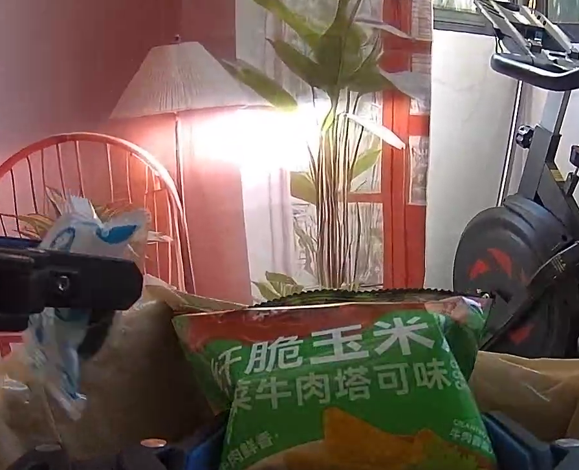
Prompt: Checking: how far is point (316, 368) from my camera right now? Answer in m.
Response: 0.110

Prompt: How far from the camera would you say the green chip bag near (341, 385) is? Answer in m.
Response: 0.104

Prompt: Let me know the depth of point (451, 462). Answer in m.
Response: 0.088

